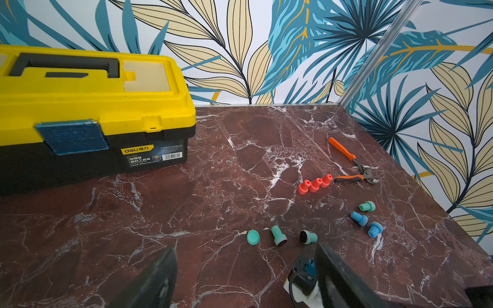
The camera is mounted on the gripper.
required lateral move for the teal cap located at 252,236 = right
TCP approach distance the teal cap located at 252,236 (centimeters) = 19
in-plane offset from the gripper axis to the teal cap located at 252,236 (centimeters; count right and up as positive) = 1, -22
